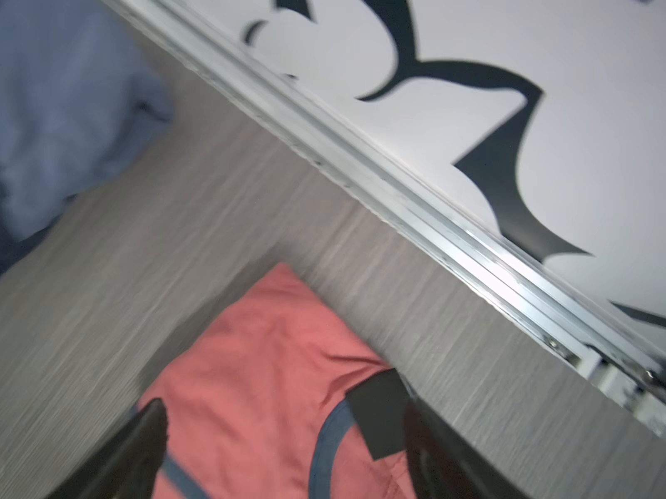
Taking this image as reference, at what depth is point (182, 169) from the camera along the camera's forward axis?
8.94 inches

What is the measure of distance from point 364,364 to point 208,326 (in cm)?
12.3

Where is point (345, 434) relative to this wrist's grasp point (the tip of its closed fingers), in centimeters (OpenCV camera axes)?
(2.0, 7.6, 11.4)

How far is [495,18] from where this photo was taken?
0.15 metres

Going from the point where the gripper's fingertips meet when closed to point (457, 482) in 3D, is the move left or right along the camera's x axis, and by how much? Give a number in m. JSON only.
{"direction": "right", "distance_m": 0.043}

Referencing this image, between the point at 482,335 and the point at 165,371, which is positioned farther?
the point at 482,335

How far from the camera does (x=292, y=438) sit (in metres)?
0.20

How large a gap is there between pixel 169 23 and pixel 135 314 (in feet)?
0.83

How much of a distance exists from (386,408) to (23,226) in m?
0.30

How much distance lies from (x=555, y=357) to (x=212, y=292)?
0.870ft

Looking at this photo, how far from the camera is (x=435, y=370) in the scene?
0.731ft

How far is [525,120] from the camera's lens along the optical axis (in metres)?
0.19

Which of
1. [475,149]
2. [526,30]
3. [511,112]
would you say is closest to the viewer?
[526,30]

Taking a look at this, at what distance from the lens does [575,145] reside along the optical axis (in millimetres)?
182

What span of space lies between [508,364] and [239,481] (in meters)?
0.21

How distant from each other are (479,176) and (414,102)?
0.07m

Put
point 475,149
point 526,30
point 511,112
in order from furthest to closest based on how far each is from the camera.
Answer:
point 475,149 → point 511,112 → point 526,30

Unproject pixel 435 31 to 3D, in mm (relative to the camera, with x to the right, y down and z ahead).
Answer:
(59, -120, 174)

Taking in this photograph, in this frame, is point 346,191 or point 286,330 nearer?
point 286,330

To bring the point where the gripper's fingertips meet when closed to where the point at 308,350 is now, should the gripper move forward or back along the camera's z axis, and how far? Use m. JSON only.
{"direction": "forward", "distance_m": 0.116}

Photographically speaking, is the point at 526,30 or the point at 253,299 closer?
the point at 526,30

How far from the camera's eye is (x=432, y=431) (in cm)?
8.7

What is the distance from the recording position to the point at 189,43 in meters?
0.24

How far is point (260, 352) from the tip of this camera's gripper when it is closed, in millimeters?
122

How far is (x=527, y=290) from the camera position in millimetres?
246

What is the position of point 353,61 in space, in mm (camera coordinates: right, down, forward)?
(14, -133, 217)

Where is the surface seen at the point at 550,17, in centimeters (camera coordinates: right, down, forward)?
(9.6, -9.8, 14.1)
